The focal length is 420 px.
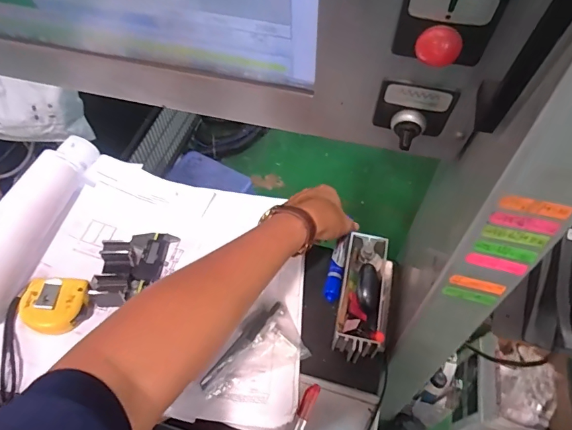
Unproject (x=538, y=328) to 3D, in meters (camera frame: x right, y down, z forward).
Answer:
(0.237, 0.107, 0.393)

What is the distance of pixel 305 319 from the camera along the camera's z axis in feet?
1.761

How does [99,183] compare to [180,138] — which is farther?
[180,138]

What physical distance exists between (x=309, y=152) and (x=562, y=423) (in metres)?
1.474

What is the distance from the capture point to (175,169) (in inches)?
60.05

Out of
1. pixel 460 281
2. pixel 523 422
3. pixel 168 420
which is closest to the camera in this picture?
pixel 460 281

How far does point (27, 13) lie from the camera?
372mm

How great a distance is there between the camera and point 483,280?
1.150 feet

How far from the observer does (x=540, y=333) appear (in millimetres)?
394

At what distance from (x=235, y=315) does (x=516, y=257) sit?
0.779 feet

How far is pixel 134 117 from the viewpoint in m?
1.478

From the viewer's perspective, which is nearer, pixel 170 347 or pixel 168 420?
pixel 170 347

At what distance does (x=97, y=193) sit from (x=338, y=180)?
5.240 feet

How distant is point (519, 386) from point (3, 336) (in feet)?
4.275

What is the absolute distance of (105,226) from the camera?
0.589 m

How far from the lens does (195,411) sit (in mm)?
459

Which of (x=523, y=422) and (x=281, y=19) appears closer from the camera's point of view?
(x=281, y=19)

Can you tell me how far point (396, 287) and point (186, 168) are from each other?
3.543ft

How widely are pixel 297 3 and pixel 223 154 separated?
74.80 inches

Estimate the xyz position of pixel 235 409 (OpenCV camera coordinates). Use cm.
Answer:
(-5.7, 21.8, 46.9)

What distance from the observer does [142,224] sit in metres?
0.593

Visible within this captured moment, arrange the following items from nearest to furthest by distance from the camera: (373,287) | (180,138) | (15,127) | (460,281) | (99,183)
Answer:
(460,281) → (373,287) → (99,183) → (15,127) → (180,138)

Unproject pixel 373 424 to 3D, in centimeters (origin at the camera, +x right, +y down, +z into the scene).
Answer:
(9.8, 23.5, 46.9)
